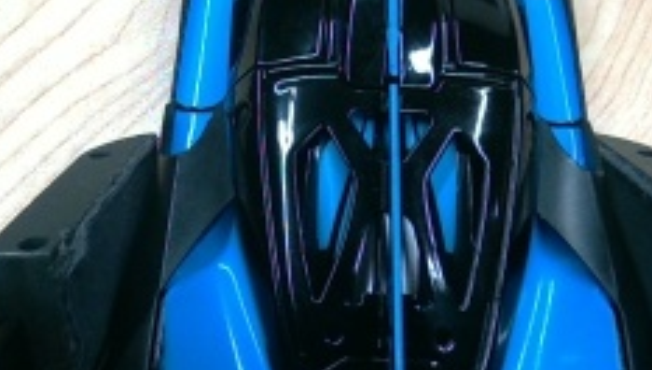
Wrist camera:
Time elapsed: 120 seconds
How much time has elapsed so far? 120 seconds
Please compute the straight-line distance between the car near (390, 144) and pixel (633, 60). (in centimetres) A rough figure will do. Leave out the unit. 8
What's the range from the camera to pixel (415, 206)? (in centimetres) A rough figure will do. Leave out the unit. 8
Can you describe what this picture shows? A close-up from above of a shiny blue and black model car on a light wood-grain surface, with dark gripper parts at both sides.
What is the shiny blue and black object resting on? It is on a light surface with a wood-grain pattern.
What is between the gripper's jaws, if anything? A blue and black toy car.
